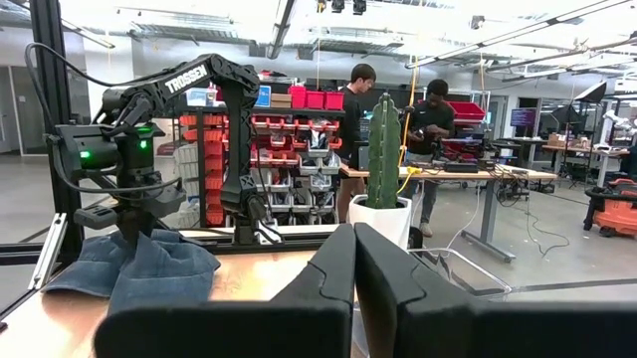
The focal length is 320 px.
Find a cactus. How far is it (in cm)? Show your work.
Location: (383, 123)
Endpoints: (382, 208), (386, 94)
Apparent span = sqrt((386 - 382)**2 + (208 - 94)**2) = 114 px
Real span ~ 24.2 cm
Distance = focal length * real span / apparent span = 320 * 24.2 / 114 = 67.9 cm
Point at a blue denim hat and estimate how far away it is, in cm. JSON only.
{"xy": [166, 274], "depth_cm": 53.9}
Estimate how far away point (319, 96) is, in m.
2.326
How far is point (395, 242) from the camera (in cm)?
67.5
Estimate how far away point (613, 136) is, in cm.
467.6
